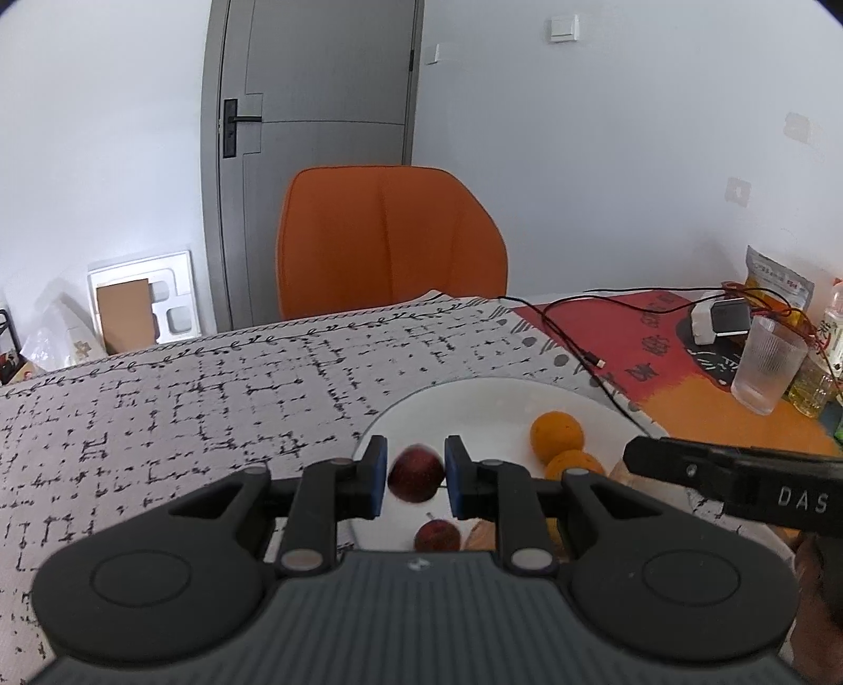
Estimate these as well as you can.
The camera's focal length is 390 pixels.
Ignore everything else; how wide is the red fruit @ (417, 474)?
~17 millimetres.
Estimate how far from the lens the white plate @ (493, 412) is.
~276 millimetres.
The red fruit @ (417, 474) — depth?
~124 millimetres.
